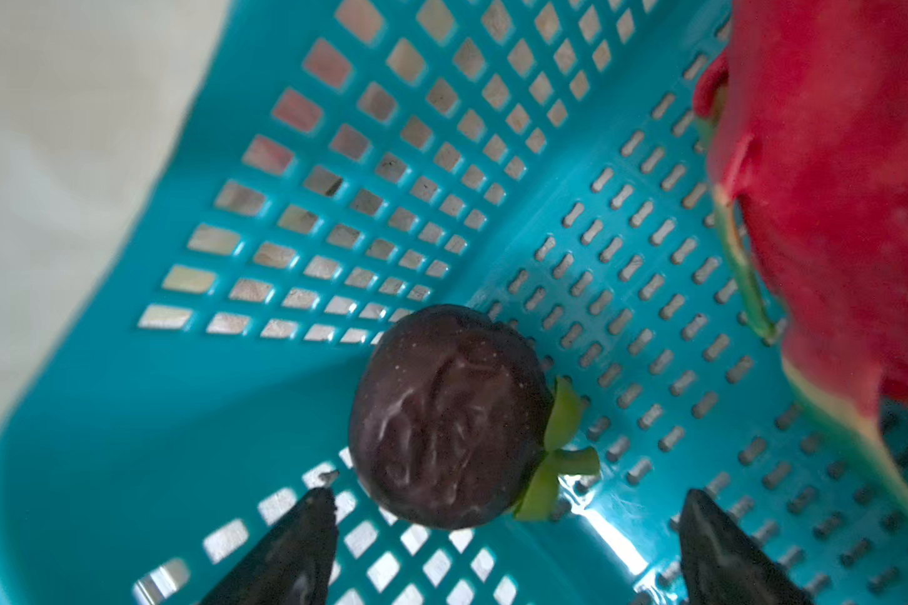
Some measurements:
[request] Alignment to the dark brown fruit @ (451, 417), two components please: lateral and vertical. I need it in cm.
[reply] 1.7 to the left, 0.5 up
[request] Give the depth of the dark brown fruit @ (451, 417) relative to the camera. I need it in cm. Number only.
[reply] 10.9
